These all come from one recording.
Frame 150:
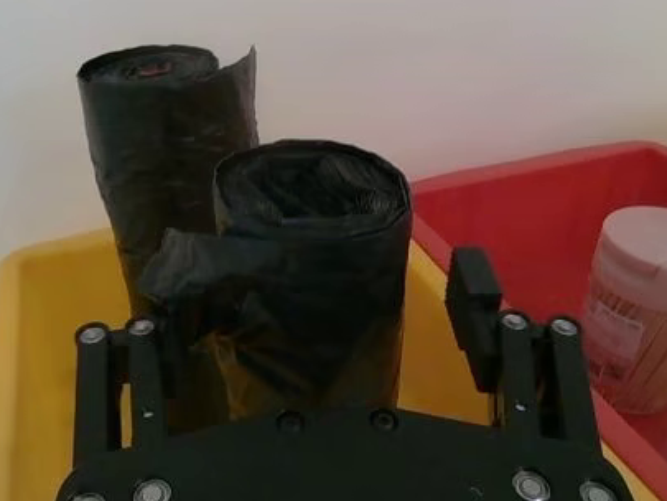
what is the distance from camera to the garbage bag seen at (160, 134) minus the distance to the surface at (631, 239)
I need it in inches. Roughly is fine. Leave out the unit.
-3
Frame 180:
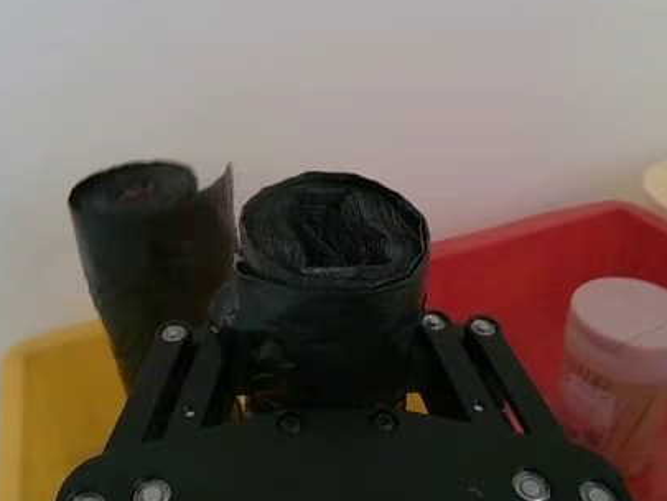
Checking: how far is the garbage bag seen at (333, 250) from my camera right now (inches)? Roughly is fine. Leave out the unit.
6
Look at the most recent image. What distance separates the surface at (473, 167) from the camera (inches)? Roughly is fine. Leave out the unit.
16
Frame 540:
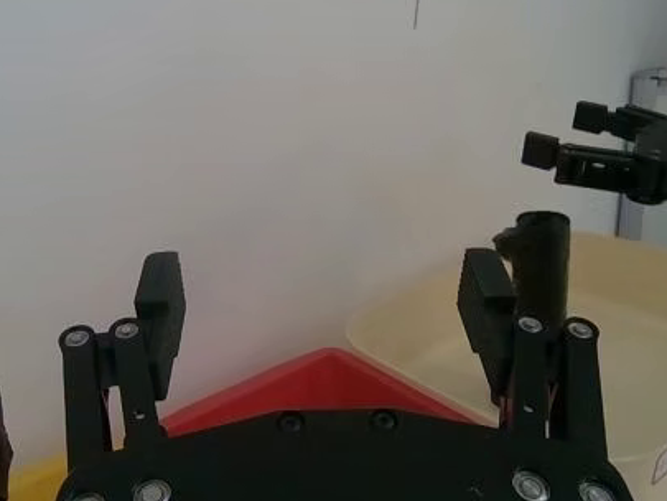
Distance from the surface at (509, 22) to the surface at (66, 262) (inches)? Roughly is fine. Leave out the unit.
18
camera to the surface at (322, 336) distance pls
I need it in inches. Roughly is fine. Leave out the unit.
23
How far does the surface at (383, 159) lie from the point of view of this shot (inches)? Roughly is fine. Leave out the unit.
23
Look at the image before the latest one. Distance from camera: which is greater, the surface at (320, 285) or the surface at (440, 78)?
surface at (440, 78)
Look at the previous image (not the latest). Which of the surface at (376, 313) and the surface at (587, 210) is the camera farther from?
surface at (587, 210)
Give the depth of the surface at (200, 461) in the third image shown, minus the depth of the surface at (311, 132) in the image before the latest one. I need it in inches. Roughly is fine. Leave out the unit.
-9
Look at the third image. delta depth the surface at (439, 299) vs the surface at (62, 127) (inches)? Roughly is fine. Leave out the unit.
11
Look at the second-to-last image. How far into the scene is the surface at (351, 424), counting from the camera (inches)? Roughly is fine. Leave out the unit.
5
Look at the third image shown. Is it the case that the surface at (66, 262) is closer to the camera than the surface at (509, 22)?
Yep.
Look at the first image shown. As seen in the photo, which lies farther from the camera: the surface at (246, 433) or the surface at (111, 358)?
surface at (111, 358)
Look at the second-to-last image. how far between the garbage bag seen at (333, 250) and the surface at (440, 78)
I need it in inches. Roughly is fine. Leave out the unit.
10
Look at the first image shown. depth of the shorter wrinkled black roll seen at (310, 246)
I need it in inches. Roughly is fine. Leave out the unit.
5
